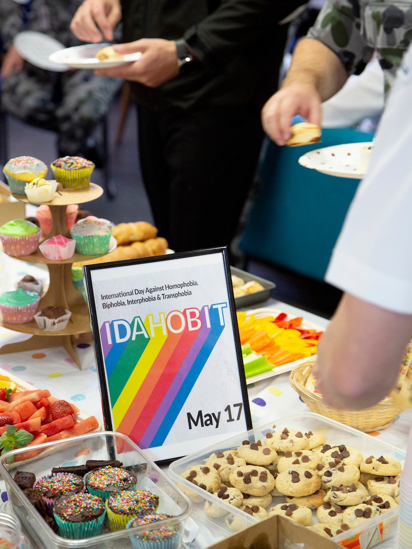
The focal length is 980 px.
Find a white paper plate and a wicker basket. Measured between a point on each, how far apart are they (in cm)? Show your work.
White paper plate: pixel (89, 58), depth ≈ 237.2 cm
Wicker basket: pixel (344, 416), depth ≈ 159.6 cm
Gap across the image ≈ 91.2 cm
Depth gap = 237.2 - 159.6 = 77.6 cm
Total distance = sqrt(gap across the image^2 + depth gap^2) = sqrt(91.2^2 + 77.6^2) = 119.7 cm
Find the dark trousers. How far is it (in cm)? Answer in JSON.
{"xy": [198, 172], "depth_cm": 266.2}
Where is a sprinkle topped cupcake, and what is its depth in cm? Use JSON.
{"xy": [129, 507], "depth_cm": 133.8}
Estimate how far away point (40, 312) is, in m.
1.821
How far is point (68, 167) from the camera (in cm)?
180.1
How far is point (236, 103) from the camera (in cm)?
259.1
